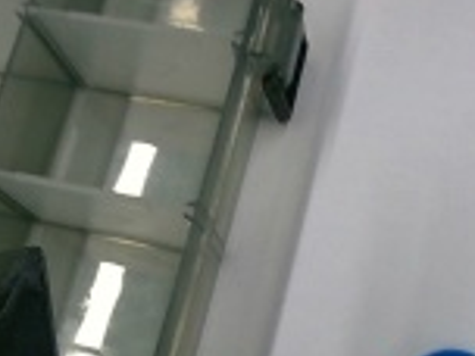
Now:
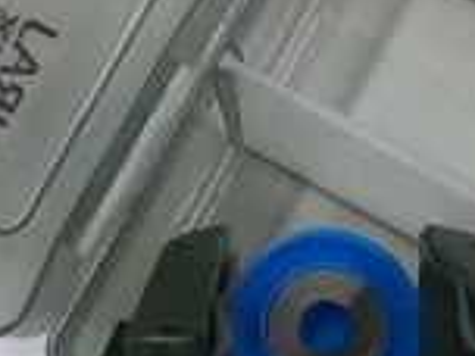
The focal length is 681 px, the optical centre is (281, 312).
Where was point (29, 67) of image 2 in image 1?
out of view
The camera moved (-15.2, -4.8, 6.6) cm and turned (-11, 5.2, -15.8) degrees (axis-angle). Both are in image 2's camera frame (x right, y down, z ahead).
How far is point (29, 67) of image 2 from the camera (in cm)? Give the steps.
Match in image 1: out of view, so can't triangulate
Depth by eye ≈ 11.7 cm
